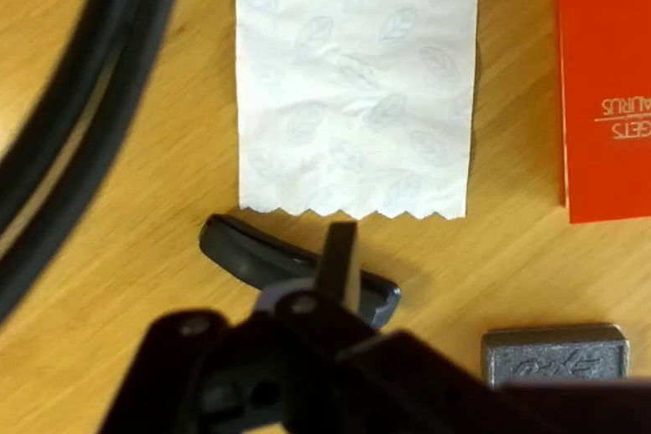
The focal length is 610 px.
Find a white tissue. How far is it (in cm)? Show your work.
Position in the image: (357, 58)
Opposite edges: (236, 56), (476, 65)
Size in pixels = sqrt((476 - 236)**2 + (65 - 56)**2) = 240 px
Real size ~ 19.5 cm
Distance from the camera = focal length * real size / size in pixels = 610 * 19.5 / 240 = 49.6 cm
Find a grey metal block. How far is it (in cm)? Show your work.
Position in the image: (554, 353)
Opposite edges: (480, 358), (629, 349)
Size in pixels = sqrt((629 - 480)**2 + (358 - 349)**2) = 149 px
Real size ~ 13.2 cm
Distance from the camera = focal length * real size / size in pixels = 610 * 13.2 / 149 = 54.0 cm
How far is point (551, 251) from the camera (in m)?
0.538
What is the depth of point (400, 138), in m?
0.511
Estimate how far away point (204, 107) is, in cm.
49.7
